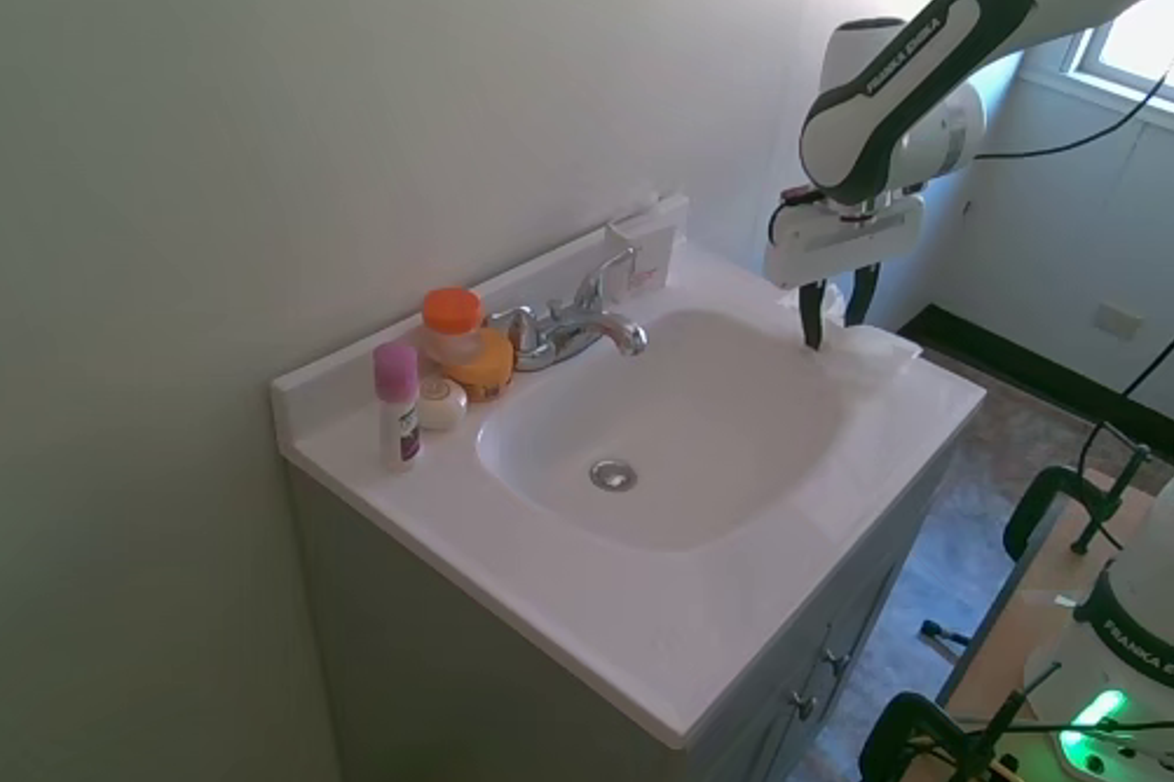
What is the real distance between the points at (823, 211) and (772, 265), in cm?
7.6
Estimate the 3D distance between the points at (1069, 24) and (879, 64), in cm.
14.1
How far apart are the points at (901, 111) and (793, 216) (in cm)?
22.0
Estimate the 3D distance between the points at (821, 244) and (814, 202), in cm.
4.6
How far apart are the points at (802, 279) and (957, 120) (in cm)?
22.8
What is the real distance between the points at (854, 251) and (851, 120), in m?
0.240
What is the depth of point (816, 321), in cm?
105.0
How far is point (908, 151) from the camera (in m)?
0.806
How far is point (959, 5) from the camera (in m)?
0.683
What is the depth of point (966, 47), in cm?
68.8
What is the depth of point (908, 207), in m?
1.013
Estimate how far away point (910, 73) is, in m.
0.729
